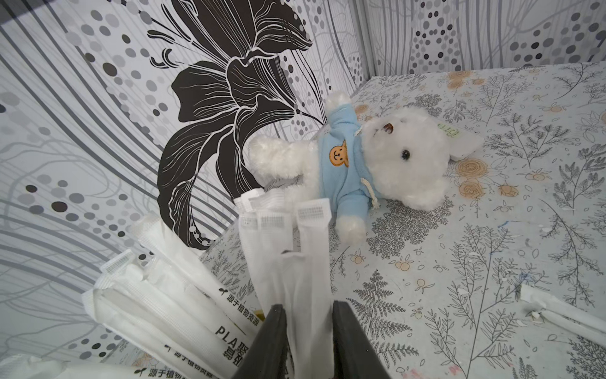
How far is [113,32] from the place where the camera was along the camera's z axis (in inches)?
11.87

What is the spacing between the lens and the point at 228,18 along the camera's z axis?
39.2 cm

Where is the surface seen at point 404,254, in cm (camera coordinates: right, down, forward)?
(12.9, 7.8, 28.2)

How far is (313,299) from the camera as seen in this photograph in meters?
0.087

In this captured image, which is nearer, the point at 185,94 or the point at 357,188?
the point at 357,188

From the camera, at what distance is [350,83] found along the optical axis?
643 millimetres

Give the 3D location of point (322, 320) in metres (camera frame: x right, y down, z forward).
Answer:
(0.006, 0.049, 0.087)

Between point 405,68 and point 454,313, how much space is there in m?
0.603

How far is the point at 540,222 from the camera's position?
0.247m

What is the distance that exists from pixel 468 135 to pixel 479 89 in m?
0.156

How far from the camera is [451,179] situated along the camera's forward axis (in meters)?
0.324

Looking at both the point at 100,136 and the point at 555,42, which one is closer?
the point at 100,136

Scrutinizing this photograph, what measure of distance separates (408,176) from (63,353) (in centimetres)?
60.7

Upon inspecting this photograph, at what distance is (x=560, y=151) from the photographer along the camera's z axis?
288mm

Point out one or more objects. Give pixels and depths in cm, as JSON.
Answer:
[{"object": "white teddy", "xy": [393, 157], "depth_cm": 27.2}]

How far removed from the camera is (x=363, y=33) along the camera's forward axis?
60.8 centimetres

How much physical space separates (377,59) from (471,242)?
22.57 inches

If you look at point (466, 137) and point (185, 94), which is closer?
point (466, 137)
